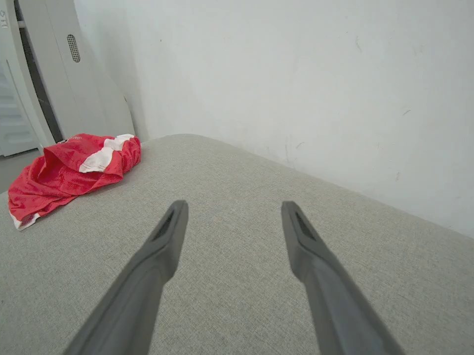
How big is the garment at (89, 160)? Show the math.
Real size ≈ 24.5 cm
Opposite edges: (8, 201), (136, 137)
Apparent size = sqrt((136 - 8)^2 + (201 - 137)^2) = 143 px
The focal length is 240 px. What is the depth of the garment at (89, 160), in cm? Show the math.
Depth = focal length * real size / apparent size = 240 * 24.5 / 143 = 41.1 cm
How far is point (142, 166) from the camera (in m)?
0.46
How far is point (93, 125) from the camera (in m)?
0.97
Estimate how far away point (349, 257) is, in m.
0.27
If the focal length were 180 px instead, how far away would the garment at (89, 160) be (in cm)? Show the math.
Depth = focal length * real size / apparent size = 180 * 24.5 / 143 = 30.8 cm
